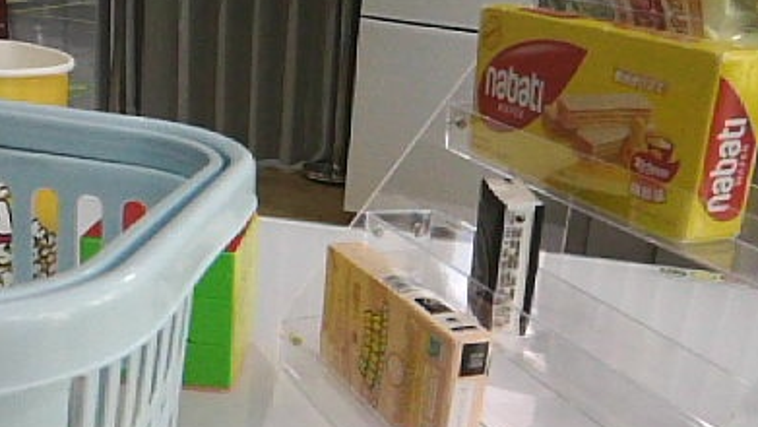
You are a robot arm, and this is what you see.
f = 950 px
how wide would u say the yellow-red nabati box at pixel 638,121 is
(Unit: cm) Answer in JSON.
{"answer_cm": 9.0}
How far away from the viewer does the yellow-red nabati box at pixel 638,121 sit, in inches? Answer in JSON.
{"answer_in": 18.6}
